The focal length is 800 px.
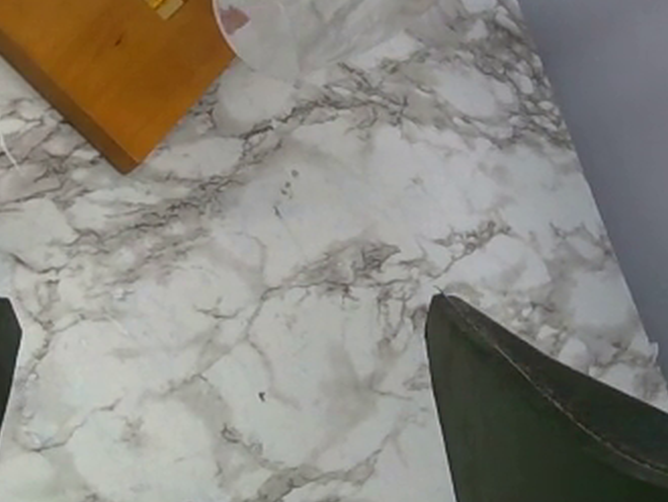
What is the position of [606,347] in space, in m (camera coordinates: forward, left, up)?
(0.729, -0.239, -0.084)

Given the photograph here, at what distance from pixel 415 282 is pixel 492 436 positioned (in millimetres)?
478

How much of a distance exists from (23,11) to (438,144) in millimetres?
355

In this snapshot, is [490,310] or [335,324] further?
[490,310]

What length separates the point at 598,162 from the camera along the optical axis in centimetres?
81.9

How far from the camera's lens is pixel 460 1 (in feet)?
2.456

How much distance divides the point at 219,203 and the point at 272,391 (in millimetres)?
120

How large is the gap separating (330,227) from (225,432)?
0.545ft

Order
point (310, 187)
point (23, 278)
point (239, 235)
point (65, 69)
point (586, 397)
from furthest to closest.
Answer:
1. point (310, 187)
2. point (239, 235)
3. point (65, 69)
4. point (23, 278)
5. point (586, 397)

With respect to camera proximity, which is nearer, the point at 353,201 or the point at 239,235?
the point at 239,235

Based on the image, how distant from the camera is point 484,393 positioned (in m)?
0.116

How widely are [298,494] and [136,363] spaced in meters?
0.127

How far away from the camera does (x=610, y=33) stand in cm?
79.0

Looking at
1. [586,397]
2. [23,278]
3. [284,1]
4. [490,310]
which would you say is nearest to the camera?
[586,397]

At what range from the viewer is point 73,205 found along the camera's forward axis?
42.7 cm

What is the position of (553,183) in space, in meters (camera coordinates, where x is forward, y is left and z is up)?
(0.756, -0.202, 0.064)

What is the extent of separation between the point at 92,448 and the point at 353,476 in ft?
0.571

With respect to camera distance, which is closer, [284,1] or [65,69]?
[284,1]

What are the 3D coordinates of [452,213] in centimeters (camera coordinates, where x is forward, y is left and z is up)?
(64.4, -9.3, 3.0)

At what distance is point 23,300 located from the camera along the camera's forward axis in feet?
1.289

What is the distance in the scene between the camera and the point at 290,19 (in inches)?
12.12

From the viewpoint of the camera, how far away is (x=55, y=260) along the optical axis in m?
0.411

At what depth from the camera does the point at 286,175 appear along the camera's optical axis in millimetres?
538
